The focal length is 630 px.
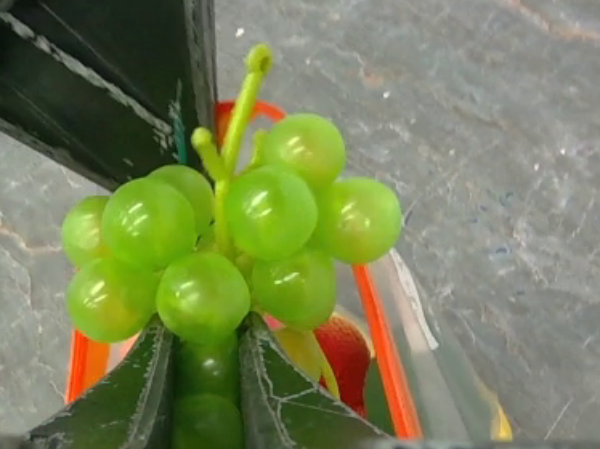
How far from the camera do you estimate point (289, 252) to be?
13.1 centimetres

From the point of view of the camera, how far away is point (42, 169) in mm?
475

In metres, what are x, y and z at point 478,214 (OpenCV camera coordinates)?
(0.120, -0.007, 0.447)

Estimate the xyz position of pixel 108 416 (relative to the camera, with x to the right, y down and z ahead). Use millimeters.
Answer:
(-26, 26, 82)

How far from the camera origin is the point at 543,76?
0.515 m

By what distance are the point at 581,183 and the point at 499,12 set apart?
18.0 centimetres

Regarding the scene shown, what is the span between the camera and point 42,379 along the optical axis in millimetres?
382

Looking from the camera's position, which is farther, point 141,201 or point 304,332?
point 304,332

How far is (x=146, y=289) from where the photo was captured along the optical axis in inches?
4.93

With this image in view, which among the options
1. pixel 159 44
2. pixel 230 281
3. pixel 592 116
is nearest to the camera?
pixel 230 281

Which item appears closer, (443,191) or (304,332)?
(304,332)

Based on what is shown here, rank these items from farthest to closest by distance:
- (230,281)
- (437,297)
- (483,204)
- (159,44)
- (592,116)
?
(592,116) → (483,204) → (437,297) → (159,44) → (230,281)

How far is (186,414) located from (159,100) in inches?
2.96

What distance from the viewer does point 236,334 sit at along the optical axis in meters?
0.126

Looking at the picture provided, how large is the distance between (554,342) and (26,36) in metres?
0.357

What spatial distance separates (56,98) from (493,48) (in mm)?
456

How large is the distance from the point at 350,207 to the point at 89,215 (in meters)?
0.056

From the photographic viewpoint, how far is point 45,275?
423mm

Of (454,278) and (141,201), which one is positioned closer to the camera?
(141,201)

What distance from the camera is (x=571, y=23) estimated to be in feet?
1.792

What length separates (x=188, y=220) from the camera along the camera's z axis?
12.5 centimetres

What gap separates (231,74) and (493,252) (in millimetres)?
251

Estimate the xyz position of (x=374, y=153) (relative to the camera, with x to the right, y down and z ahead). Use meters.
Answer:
(0.054, -0.052, 0.477)
